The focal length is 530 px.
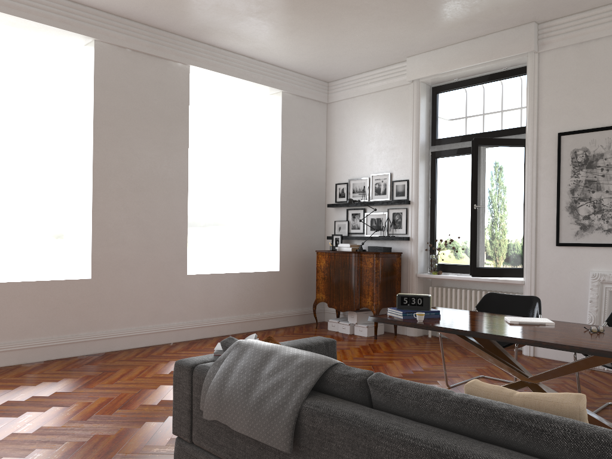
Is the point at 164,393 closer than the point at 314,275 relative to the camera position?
Yes

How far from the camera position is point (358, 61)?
25.5 ft

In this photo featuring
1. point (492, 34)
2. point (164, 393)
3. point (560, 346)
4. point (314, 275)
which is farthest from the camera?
point (314, 275)

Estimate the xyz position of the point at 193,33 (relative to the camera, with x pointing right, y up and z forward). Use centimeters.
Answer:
(-144, 267, 679)

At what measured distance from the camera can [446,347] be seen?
6.85m

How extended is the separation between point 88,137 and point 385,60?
4.23m

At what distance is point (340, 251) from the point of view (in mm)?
7697

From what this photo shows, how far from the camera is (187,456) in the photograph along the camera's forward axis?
3017 millimetres

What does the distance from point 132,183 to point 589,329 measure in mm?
5133

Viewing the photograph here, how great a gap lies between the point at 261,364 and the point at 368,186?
19.0ft

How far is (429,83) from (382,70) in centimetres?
76

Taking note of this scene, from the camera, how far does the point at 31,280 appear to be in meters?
5.85

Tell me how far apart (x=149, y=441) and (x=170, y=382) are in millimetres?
1471

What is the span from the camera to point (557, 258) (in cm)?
621

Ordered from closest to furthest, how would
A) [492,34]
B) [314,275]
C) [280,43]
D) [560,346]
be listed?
[560,346]
[492,34]
[280,43]
[314,275]

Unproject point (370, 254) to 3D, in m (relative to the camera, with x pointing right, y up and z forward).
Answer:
(0.90, -0.18, 7.38)

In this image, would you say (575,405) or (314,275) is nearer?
(575,405)

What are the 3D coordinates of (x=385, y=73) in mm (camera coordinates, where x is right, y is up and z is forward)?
(1190, 2523, 7964)

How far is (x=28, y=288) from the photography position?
18.7ft

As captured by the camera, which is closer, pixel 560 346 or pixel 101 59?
pixel 560 346

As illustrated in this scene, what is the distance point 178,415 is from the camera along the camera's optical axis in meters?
3.09

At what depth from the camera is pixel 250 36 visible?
271 inches

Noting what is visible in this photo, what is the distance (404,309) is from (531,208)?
300cm
